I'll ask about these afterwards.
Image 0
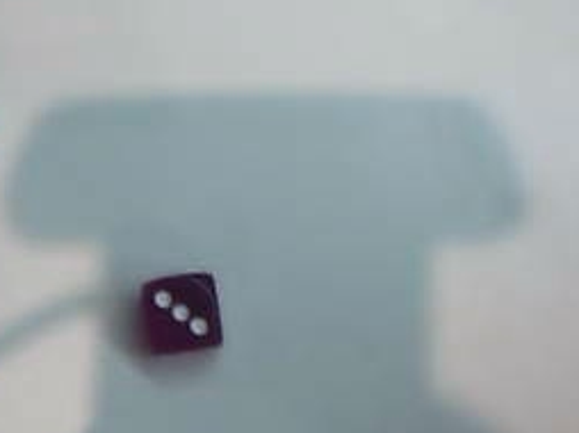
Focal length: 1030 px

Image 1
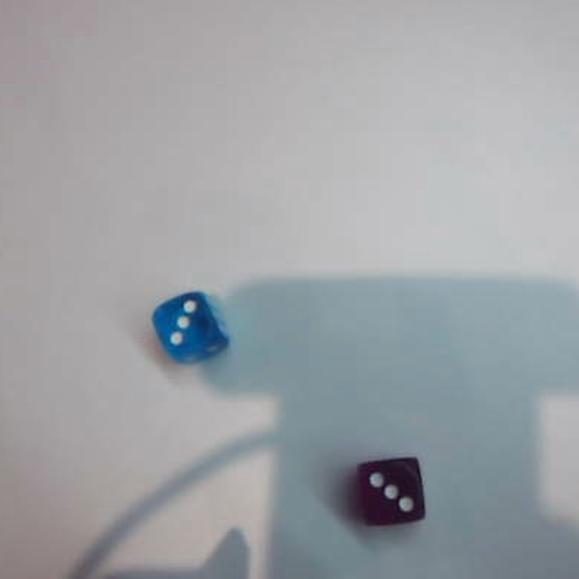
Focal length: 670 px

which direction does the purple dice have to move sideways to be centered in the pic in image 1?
left
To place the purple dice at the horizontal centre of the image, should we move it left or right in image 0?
right
